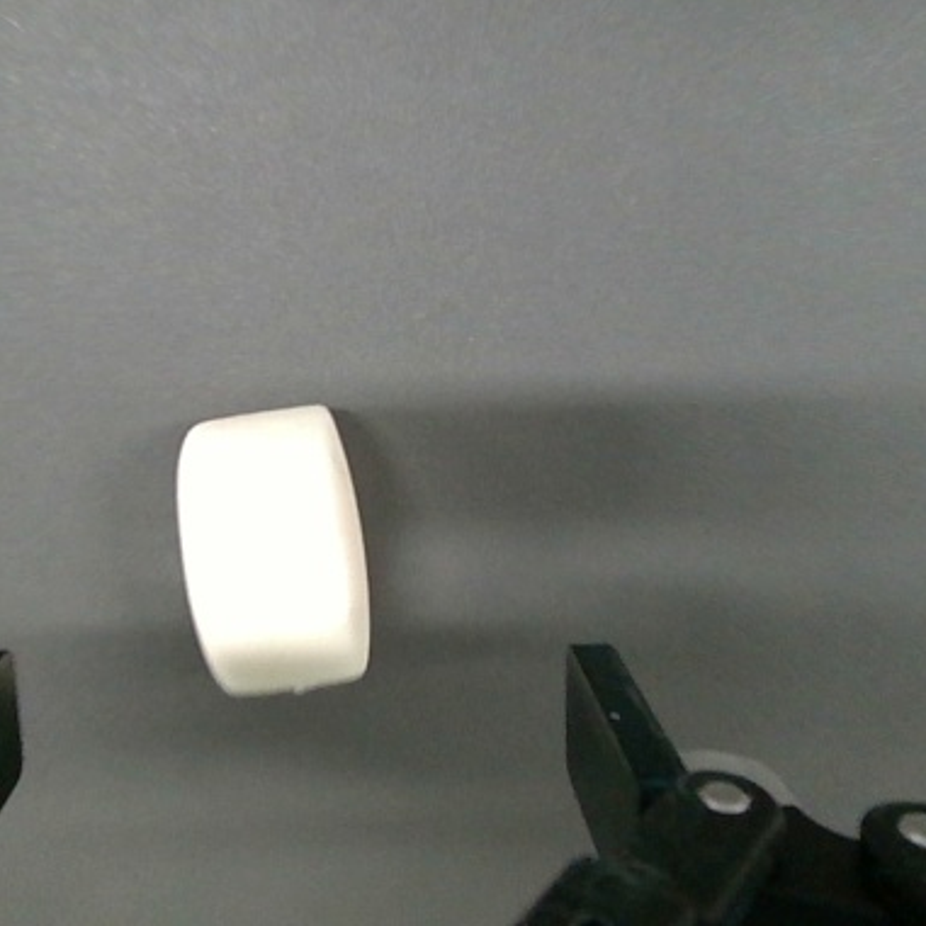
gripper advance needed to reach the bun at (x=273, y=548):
3 cm.
